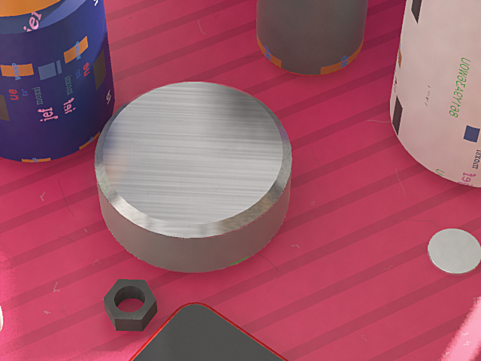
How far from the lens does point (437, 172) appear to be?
1.801 feet

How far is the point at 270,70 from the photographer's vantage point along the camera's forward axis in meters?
0.594

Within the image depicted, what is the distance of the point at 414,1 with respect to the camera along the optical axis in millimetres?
500

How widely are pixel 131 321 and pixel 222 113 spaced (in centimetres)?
10.0

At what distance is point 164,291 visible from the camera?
520 millimetres

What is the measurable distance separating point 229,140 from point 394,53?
0.121 m

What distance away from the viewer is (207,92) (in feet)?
1.770

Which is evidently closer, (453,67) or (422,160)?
(453,67)

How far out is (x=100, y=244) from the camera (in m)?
0.534

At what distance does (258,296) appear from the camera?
1.700 feet

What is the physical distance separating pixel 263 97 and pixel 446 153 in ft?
0.320

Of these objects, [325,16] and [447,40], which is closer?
[447,40]

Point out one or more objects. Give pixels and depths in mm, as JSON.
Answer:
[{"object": "can", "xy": [193, 176], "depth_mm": 512}, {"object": "coin", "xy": [454, 252], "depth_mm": 530}]

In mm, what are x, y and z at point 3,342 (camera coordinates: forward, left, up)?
(504, 98, -67)

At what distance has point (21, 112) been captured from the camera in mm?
524

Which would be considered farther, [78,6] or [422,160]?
[422,160]

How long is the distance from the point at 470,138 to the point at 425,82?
1.22 inches

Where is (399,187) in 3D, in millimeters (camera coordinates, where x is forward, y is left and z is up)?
(553, -72, -3)
